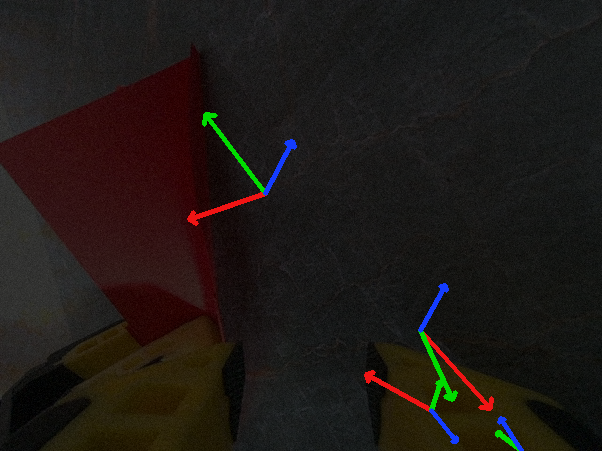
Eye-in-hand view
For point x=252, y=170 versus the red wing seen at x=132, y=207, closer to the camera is point x=252, y=170.
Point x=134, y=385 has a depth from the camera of 2.7 inches.
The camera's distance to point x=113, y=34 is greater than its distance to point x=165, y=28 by 1.6 inches.
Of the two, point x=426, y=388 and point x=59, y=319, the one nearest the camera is point x=426, y=388.
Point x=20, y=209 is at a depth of 23.8 inches.
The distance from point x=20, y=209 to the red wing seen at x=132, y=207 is 23.2 inches.
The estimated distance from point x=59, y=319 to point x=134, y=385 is 27.2 inches.
